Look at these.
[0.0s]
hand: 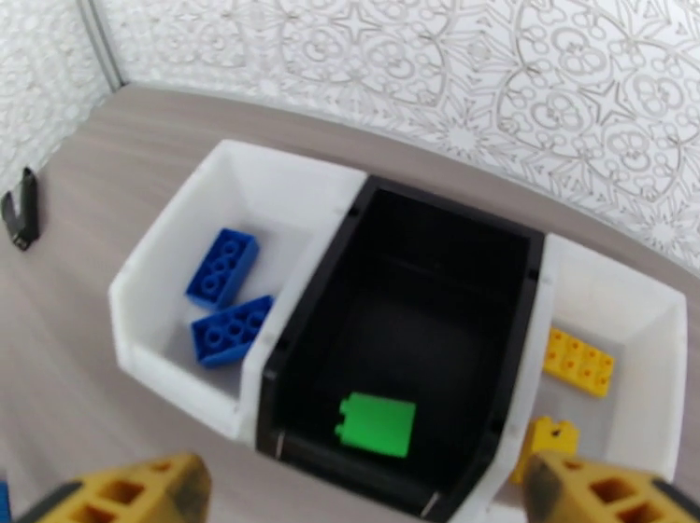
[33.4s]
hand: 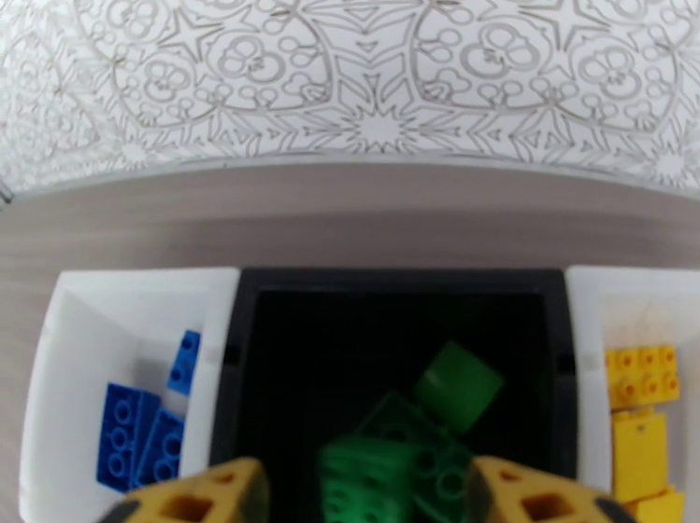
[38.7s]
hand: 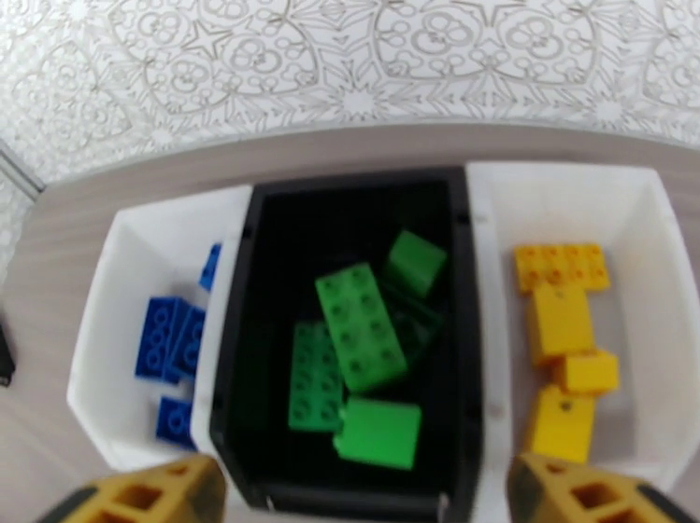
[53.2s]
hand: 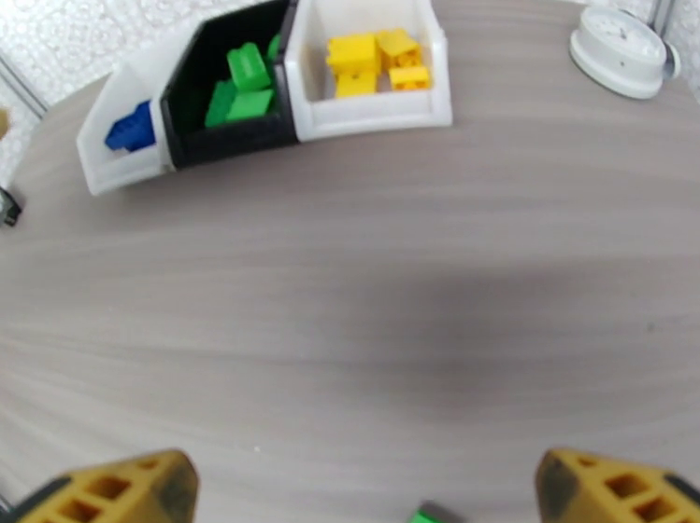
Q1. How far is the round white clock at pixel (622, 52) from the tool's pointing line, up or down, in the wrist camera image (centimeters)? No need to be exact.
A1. up 17

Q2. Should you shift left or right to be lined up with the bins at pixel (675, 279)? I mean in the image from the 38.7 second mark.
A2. right

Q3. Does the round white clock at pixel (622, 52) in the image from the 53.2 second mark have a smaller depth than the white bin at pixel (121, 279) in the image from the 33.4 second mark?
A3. No.

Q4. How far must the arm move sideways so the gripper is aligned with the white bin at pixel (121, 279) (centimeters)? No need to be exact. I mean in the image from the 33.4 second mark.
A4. left 12

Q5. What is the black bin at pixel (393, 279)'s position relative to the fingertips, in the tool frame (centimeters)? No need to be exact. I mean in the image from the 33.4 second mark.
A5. right 1, up 3, forward 6

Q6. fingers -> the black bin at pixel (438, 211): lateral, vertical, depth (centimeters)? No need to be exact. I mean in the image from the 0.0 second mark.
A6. right 4, up 2, forward 17

